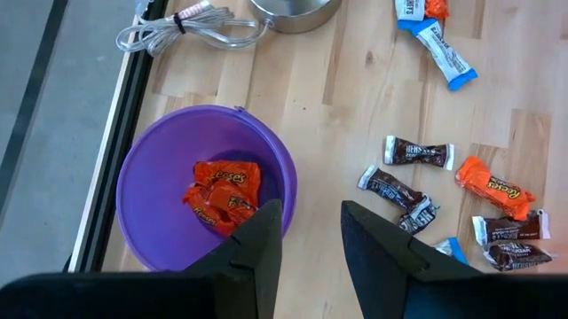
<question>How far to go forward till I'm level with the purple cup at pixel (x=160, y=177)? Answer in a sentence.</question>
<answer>I'd say 6.4 inches.</answer>
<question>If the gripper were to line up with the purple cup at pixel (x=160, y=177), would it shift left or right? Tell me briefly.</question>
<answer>The purple cup at pixel (x=160, y=177)? left.</answer>
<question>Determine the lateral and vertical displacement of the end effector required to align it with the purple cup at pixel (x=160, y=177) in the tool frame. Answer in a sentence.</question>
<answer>Move the gripper 5.3 inches left and 2.2 inches down.</answer>
